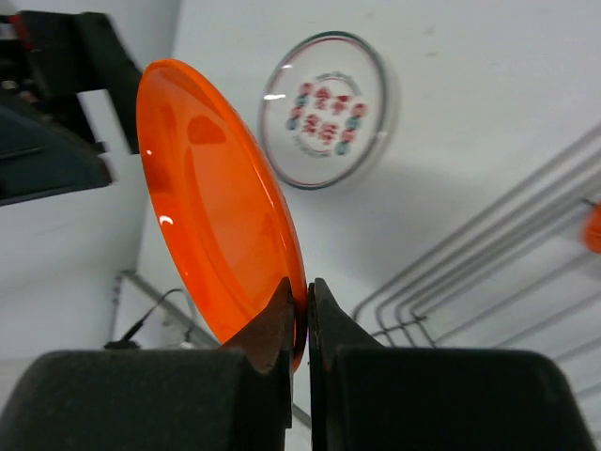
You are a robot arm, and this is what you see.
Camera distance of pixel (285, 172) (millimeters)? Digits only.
513
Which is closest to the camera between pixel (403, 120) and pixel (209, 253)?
pixel (209, 253)
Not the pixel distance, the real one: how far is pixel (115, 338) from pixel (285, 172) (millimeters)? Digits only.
677
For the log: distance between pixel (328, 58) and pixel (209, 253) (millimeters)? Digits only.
360
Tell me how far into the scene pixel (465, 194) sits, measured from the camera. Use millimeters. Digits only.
380
